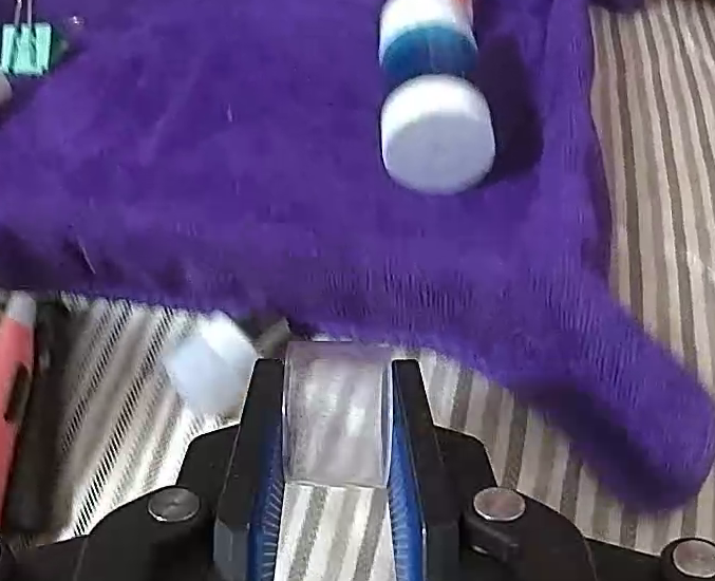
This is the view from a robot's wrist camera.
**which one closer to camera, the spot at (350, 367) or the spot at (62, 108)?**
That would be the spot at (350, 367).

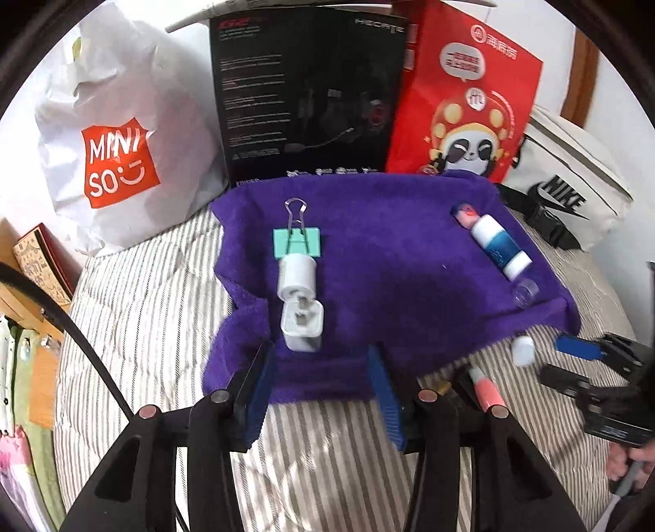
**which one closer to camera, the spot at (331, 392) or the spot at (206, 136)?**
That would be the spot at (331, 392).

